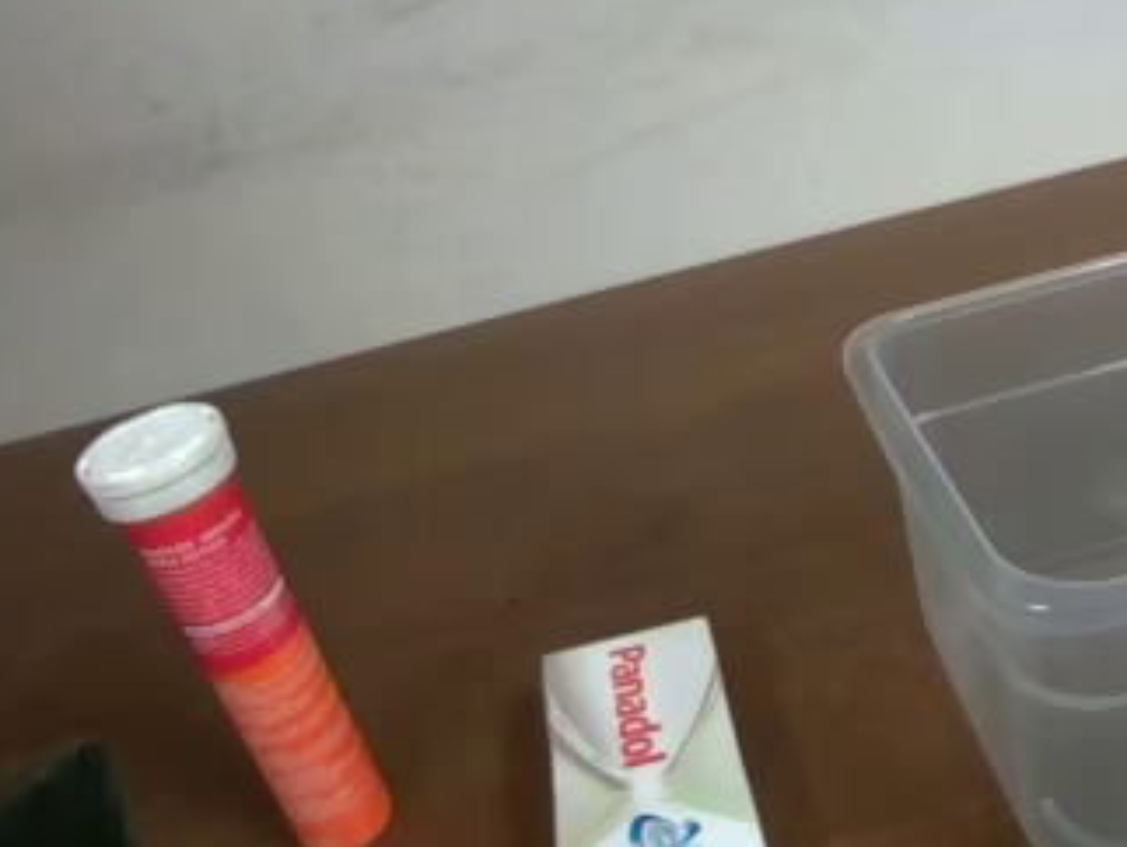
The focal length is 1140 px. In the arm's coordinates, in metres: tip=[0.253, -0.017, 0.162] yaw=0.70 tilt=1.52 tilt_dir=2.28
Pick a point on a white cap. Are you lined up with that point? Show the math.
White cap: at (155, 460)
Where the gripper would land, going straight down: below the image
Offset right in the image ≈ -0.130 m
Offset up in the image ≈ 0.146 m
Image right, in the arm's axes = (cos(yaw), sin(yaw)) = (cos(0.70), sin(0.70)) = (0.765, 0.644)
Image up, in the arm's axes = (-sin(yaw), cos(yaw)) = (-0.644, 0.765)
Move = offset right · image right + offset up · image up = -0.130 · (0.765, 0.644) + 0.146 · (-0.644, 0.765) = (-0.193, 0.028) m
New position = tip + move = (0.253, -0.017) + (-0.193, 0.028) = (0.060, 0.011) m
Distance to move = √((-0.193)² + 0.028²) = 0.195 m
Lined up (within 0.02 m)? 0.195 ≥ 0.02, so no
